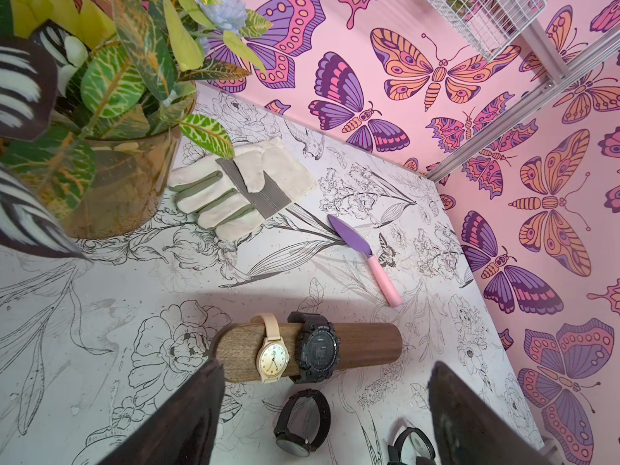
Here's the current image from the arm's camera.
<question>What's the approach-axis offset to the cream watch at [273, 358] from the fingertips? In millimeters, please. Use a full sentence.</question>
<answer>To be level with the cream watch at [273, 358], the gripper must still advance 113 millimeters.</answer>
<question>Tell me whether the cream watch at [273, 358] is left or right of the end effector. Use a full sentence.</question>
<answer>To bring the tool in line with the cream watch at [273, 358], nudge it left.</answer>
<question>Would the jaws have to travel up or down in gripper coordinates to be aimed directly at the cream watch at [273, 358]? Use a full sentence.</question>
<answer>In the end effector's frame, the vertical direction toward the cream watch at [273, 358] is down.</answer>
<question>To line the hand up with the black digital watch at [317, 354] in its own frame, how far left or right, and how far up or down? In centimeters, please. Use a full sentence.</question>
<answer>To line the gripper up with the black digital watch at [317, 354] in its own frame, it should move 1.1 centimeters left and 15.0 centimeters down.</answer>
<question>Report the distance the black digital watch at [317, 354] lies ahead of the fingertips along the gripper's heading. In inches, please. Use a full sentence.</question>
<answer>The axial distance from the jaws to the black digital watch at [317, 354] is 5.1 inches.</answer>
